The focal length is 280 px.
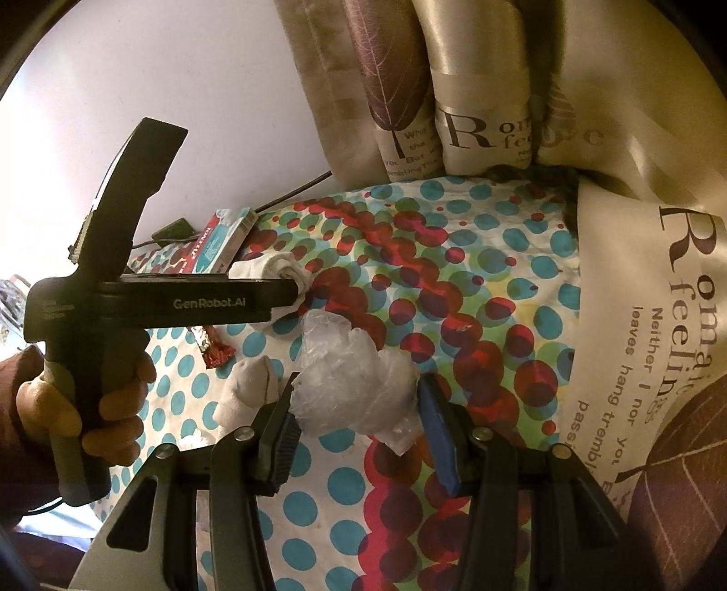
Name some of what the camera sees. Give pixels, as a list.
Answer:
- crumpled clear plastic bag (354,378)

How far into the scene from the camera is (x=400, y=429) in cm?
11.7

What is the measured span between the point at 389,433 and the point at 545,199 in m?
0.25

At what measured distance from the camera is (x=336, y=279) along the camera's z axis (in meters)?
0.23

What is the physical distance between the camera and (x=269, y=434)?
0.07 m

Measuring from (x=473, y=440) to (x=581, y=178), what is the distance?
272mm

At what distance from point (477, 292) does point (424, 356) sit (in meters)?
0.06

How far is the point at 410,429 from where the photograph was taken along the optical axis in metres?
0.12

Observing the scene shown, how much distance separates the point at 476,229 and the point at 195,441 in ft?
0.89

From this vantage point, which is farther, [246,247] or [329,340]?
[246,247]

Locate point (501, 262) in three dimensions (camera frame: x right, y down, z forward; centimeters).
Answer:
(10.7, -3.6, 19.5)

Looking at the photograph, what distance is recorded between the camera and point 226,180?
299 mm

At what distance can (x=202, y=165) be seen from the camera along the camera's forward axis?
27.7 centimetres

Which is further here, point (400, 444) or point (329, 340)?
point (400, 444)

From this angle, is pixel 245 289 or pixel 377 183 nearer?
pixel 245 289

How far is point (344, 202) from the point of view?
282 millimetres

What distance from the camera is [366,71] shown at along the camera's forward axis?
0.16 m

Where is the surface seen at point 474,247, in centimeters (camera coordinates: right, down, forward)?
(9.0, -4.9, 20.8)
